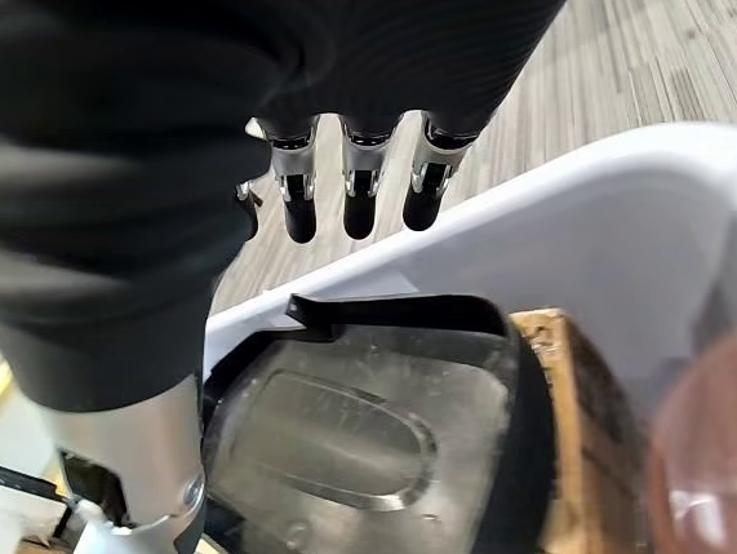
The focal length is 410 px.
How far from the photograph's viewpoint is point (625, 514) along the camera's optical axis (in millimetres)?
163

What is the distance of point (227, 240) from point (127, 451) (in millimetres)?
43

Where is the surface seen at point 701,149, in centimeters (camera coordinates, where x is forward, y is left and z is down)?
(14.6, -11.1, -4.3)

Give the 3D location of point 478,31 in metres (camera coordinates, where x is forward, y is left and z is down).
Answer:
(0.068, -0.017, -0.039)

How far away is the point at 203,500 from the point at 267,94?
3.41 inches

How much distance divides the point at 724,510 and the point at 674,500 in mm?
22

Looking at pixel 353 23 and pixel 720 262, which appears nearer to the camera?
pixel 353 23

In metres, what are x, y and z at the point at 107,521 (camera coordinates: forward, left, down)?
(0.076, 0.052, 0.048)

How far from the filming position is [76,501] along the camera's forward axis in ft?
0.24

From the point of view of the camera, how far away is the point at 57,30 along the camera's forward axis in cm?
3.8

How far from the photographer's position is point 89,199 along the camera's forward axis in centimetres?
4.5

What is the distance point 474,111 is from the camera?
0.09 meters

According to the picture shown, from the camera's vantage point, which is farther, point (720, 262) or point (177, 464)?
point (720, 262)

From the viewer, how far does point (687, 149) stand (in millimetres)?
148

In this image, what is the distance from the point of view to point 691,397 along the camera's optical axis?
0.17m

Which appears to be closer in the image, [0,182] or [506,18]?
[0,182]

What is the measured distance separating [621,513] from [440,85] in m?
0.17

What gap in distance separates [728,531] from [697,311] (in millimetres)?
79

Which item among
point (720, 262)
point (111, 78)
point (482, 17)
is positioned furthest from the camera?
point (720, 262)

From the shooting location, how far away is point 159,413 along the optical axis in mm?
68

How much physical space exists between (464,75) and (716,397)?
6.35 inches

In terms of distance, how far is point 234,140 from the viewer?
0.06 metres

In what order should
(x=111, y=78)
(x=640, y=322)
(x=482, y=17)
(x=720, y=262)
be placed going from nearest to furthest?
(x=111, y=78) → (x=482, y=17) → (x=720, y=262) → (x=640, y=322)
